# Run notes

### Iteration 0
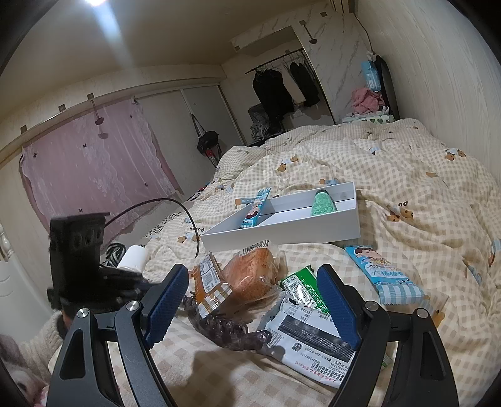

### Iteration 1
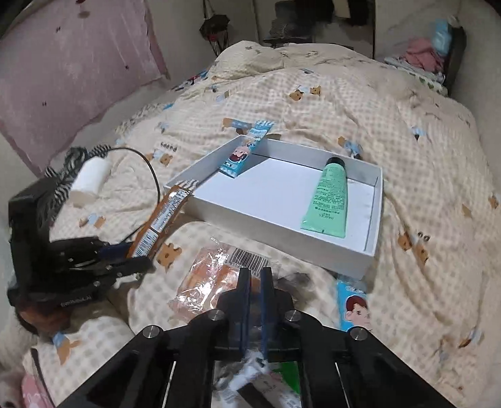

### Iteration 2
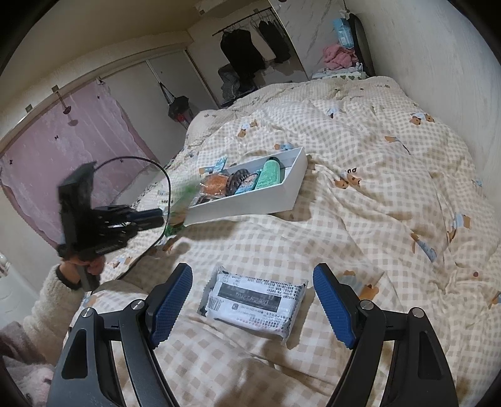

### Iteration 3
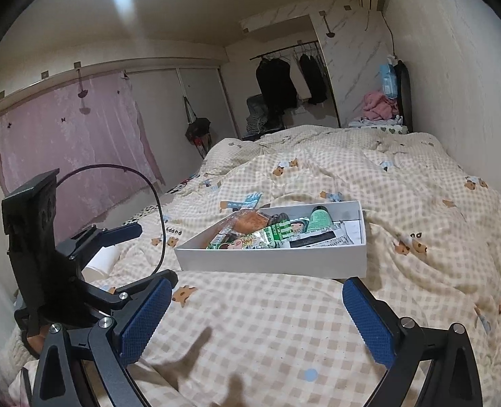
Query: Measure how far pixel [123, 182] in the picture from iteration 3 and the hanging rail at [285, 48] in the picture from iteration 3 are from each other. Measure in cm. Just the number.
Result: 225.2
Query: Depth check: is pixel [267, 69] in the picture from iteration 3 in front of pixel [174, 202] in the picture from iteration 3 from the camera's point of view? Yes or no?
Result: no
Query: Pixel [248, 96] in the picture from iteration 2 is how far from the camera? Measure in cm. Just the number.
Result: 119.3
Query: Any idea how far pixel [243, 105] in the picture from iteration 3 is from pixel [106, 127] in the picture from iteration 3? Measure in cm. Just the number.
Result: 196.1
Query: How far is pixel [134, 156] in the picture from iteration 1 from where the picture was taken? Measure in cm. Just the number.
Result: 50.0
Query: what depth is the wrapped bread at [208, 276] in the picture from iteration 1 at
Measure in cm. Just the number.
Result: 16.7
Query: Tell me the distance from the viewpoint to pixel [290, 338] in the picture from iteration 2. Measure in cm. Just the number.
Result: 13.2
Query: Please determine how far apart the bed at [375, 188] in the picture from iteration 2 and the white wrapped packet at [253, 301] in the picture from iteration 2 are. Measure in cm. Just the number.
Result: 23.6
